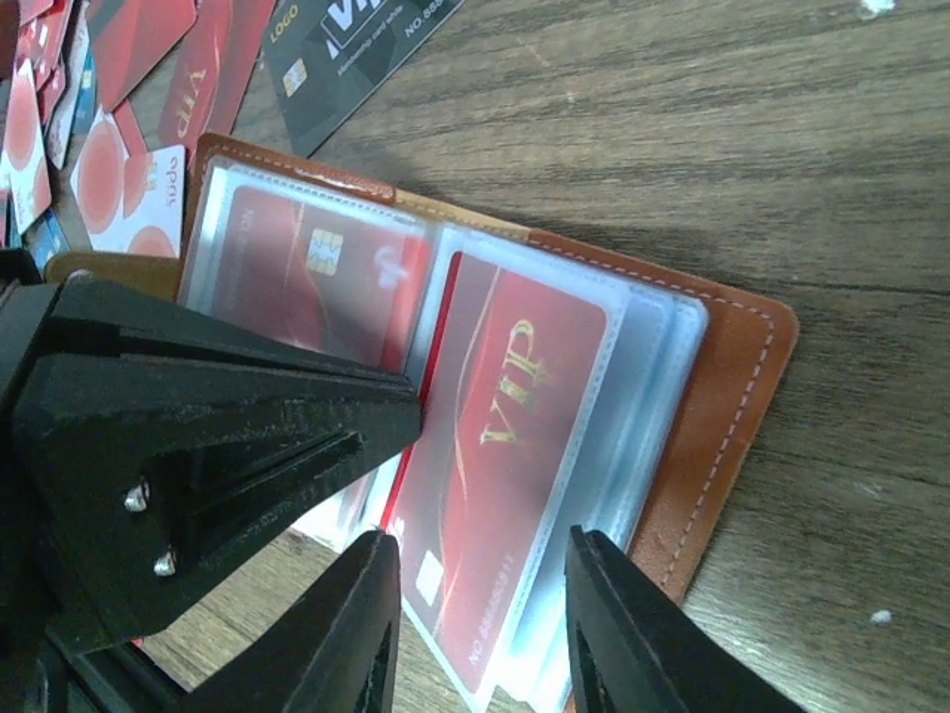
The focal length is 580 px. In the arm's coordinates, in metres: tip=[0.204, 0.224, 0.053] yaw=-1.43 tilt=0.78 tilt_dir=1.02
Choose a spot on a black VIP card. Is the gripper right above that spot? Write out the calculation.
Black VIP card: at (331, 51)
Where the gripper would land: (564, 530)
Gap right in the picture ≈ -0.085 m
Gap up in the picture ≈ 0.131 m
Picture right, in the arm's axes = (cos(yaw), sin(yaw)) = (cos(-1.43), sin(-1.43)) = (0.140, -0.990)
Picture up, in the arm's axes = (-sin(yaw), cos(yaw)) = (0.990, 0.140)
Move = gap right × picture right + gap up × picture up = -0.085 × (0.140, -0.990) + 0.131 × (0.990, 0.140) = (0.118, 0.102) m
Goal = tip + move = (0.204, 0.224) + (0.118, 0.102) = (0.322, 0.326) m
Length of the move = √(0.118² + 0.102²) = 0.156 m
Lined up (within 0.02 m)? 0.156 ≥ 0.02, so no
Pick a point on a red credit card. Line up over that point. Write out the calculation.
Red credit card: at (515, 348)
Where the gripper would land: (564, 530)
Gap right in the picture ≈ -0.012 m
Gap up in the picture ≈ 0.037 m
Picture right, in the arm's axes = (cos(yaw), sin(yaw)) = (cos(-1.43), sin(-1.43)) = (0.140, -0.990)
Picture up, in the arm's axes = (-sin(yaw), cos(yaw)) = (0.990, 0.140)
Move = gap right × picture right + gap up × picture up = -0.012 × (0.140, -0.990) + 0.037 × (0.990, 0.140) = (0.035, 0.017) m
Goal = tip + move = (0.204, 0.224) + (0.035, 0.017) = (0.239, 0.241) m
Length of the move = √(0.035² + 0.017²) = 0.039 m
Lined up to begin with (within 0.02 m)? 0.039 ≥ 0.02, so no
